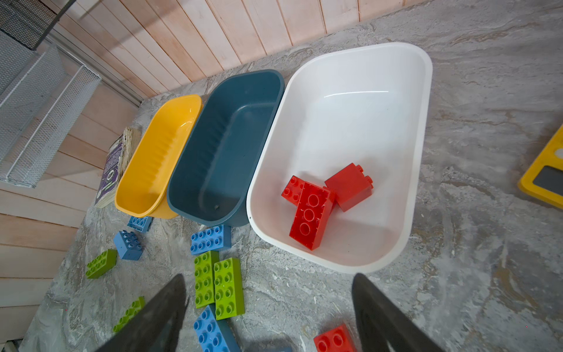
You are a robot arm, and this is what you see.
A guess about which side of the blue brick at [212, 238] the smaller red lego at [349, 184] is on turned out correct. Which side was guessed, right or left? right
Which word wrongly describes where the blue brick at [212, 238] is relative to the smaller red lego at [349, 184], left or right? right
